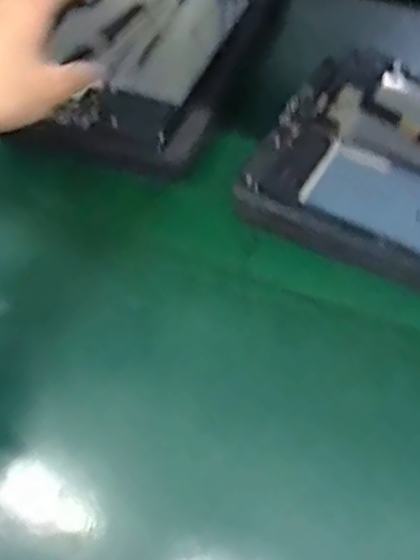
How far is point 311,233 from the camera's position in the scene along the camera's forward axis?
366 millimetres

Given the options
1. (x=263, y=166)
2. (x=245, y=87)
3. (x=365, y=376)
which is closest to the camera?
(x=365, y=376)

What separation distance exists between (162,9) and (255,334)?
0.938 feet

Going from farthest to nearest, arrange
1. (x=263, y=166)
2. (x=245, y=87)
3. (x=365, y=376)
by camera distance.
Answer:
1. (x=245, y=87)
2. (x=263, y=166)
3. (x=365, y=376)

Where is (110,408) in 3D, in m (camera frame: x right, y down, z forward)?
(-0.065, 0.086, 0.392)

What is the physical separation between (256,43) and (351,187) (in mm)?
161

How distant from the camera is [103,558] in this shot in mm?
369

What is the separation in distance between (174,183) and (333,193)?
0.367 feet

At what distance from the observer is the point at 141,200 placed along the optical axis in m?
0.41

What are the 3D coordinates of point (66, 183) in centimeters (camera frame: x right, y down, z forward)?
(-9.5, -6.4, 42.0)

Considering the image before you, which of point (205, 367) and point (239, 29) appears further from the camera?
point (239, 29)

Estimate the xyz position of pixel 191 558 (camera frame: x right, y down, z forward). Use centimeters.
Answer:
(-1.1, 17.7, 36.3)

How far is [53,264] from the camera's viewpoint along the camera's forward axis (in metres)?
0.40

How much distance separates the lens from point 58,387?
0.39 metres

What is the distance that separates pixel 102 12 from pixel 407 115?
25.8 cm

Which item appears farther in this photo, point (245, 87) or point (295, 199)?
point (245, 87)

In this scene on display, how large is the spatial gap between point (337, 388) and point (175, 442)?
4.51 inches

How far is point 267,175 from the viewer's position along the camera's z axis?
37.8 centimetres

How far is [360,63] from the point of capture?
1.374 ft

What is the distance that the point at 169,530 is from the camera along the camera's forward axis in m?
0.37

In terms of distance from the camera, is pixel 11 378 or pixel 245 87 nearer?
pixel 11 378

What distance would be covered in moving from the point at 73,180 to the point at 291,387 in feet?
0.67

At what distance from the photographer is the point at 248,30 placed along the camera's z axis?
46.4 centimetres
